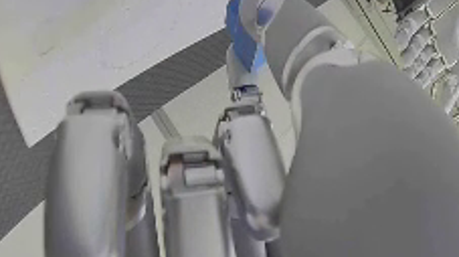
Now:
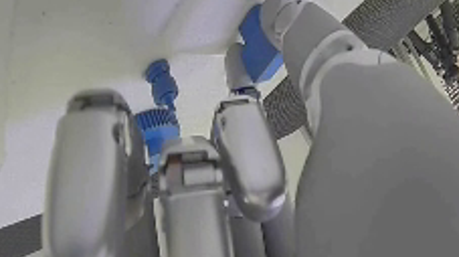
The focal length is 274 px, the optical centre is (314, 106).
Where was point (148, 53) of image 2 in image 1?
out of view
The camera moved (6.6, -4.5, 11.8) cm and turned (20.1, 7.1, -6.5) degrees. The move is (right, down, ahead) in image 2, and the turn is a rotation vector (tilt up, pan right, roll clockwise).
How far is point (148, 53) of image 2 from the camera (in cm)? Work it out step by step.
Match in image 1: out of view, so can't triangulate
Depth ≈ 11.2 cm
